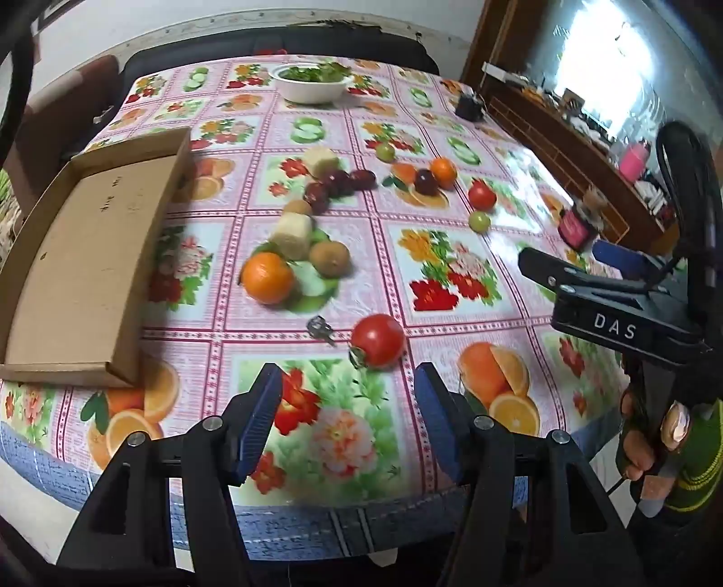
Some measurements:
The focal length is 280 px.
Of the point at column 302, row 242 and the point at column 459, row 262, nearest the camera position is the point at column 302, row 242.
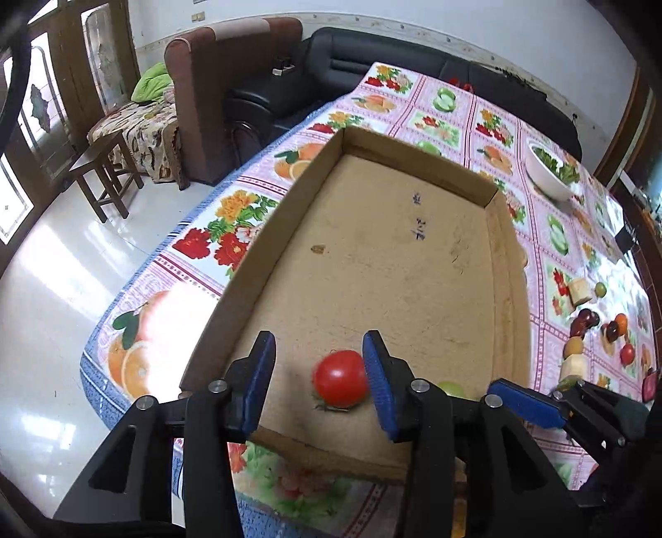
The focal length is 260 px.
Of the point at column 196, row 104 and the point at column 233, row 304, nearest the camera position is the point at column 233, row 304.
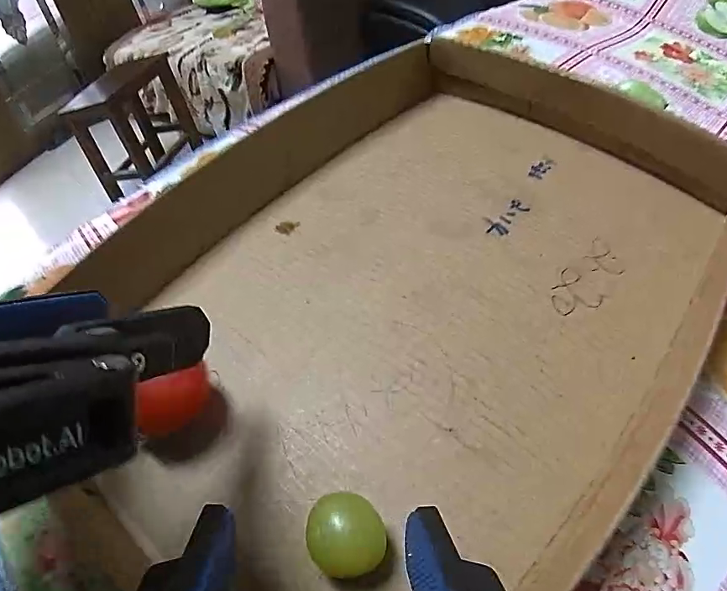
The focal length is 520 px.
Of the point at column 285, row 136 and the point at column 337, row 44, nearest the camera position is the point at column 285, row 136.
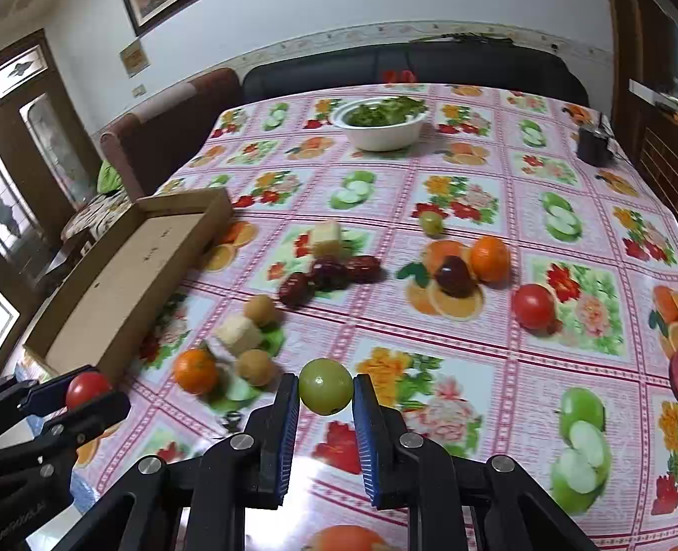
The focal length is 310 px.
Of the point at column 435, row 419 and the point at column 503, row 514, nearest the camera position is the point at column 503, row 514.
